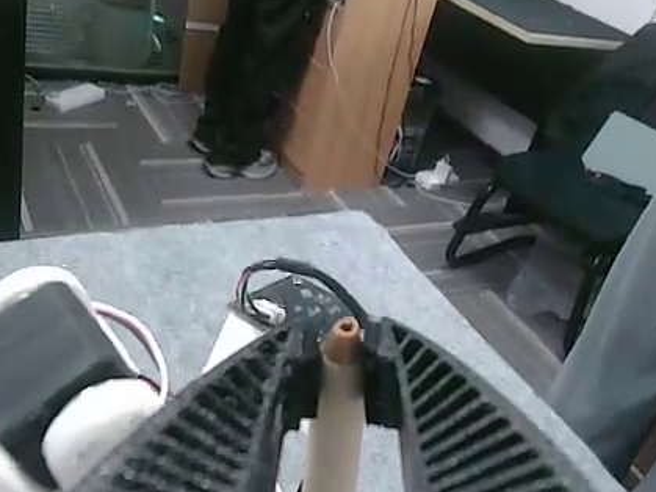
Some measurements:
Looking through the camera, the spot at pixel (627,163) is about 1.58 m away.
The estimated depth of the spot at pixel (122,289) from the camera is 0.63 m.
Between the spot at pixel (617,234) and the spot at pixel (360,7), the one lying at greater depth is the spot at pixel (360,7).
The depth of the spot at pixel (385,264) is 0.75 m.
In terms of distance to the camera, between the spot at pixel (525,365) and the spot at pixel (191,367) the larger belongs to the spot at pixel (525,365).
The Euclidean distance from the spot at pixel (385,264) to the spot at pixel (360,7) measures 1.23 m.
